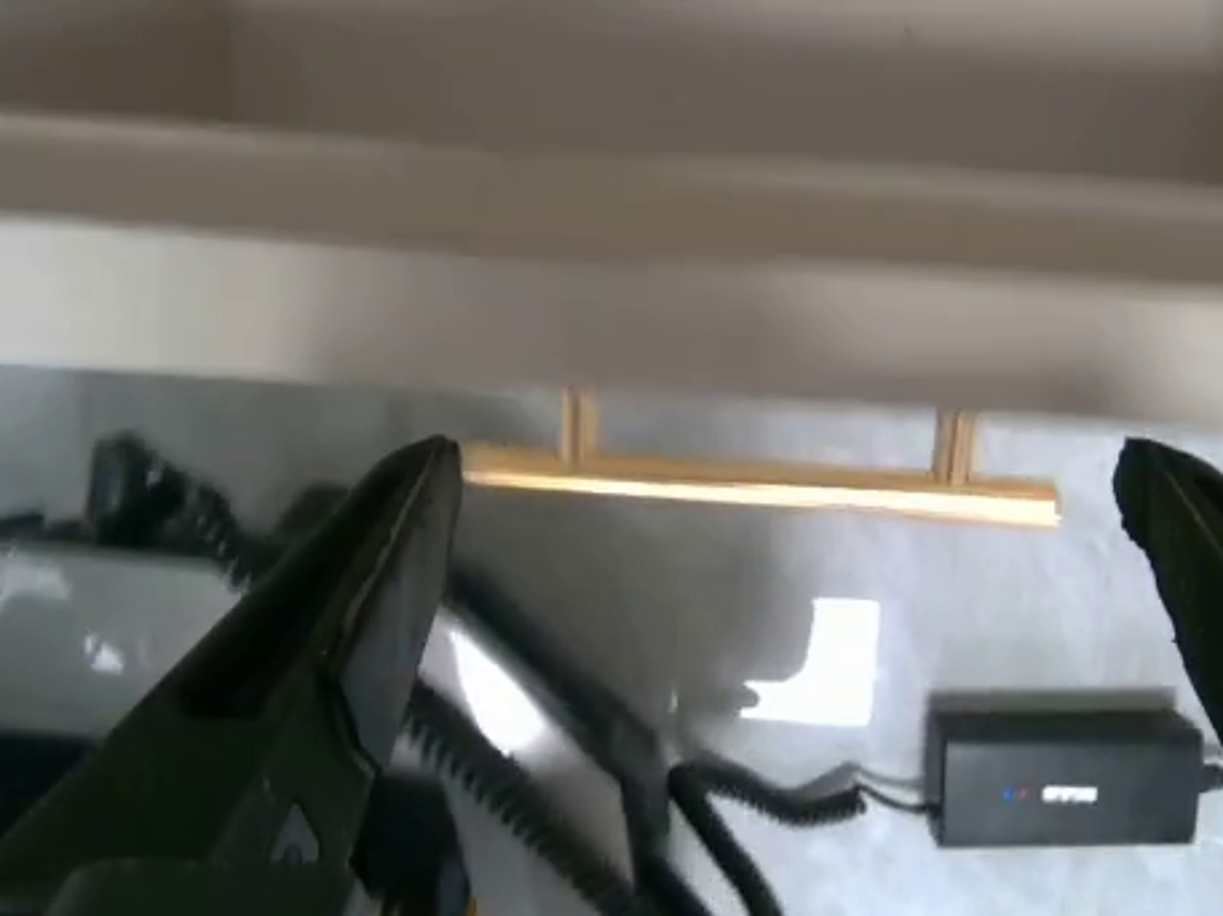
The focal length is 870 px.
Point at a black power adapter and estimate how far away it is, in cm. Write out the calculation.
Pixel: (1069, 767)
Edge pixels: (927, 778), (1202, 778)
Apparent size = 1202 - 927 = 275 px
Physical size ~ 22.6 cm
Depth = focal length * physical size / apparent size = 870 * 22.6 / 275 = 71.5 cm
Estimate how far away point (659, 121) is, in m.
0.275
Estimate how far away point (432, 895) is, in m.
0.458
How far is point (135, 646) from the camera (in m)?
0.430
